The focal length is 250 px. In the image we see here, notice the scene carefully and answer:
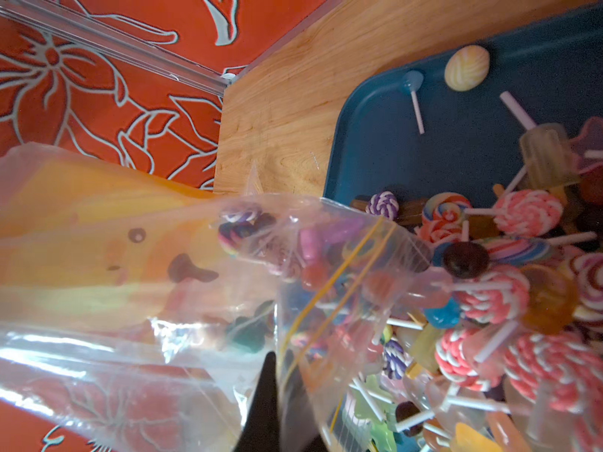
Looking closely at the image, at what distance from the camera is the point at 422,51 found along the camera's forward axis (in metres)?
0.19

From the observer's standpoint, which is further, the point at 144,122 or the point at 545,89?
the point at 144,122

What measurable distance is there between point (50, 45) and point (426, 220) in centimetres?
60.9

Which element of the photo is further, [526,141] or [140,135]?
[140,135]

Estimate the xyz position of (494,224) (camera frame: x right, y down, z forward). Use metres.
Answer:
(0.088, -0.001, 0.124)

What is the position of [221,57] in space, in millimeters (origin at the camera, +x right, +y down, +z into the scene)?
(-150, -290, 449)

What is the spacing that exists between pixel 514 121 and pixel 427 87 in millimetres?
58

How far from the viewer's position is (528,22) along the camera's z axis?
14.4 centimetres

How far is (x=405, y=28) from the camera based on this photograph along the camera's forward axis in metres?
0.20

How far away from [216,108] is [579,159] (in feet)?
1.94

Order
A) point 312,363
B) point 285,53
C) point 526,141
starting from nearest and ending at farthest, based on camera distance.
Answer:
point 312,363 → point 526,141 → point 285,53

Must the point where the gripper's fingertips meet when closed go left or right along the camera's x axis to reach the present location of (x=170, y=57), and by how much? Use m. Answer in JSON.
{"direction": "left", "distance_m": 0.248}

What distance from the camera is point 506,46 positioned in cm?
14.6

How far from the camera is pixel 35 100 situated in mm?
380

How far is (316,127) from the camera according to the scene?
0.905 feet

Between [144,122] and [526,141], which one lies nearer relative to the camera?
[526,141]

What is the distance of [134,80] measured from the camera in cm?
46.0

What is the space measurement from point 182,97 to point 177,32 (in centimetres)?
13.6

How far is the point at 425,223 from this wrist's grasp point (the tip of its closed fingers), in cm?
10.8

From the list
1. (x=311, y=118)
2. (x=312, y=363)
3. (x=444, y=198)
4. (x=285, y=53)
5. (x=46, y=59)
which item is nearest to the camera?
(x=312, y=363)

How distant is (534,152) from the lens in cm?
12.8

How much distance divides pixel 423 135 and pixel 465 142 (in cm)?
2.8

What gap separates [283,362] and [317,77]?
0.28 m

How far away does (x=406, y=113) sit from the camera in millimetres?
191

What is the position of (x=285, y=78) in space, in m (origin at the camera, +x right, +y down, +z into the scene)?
(-0.023, -0.183, 0.332)

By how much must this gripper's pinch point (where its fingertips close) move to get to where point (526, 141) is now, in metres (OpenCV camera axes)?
(0.116, -0.087, 0.036)
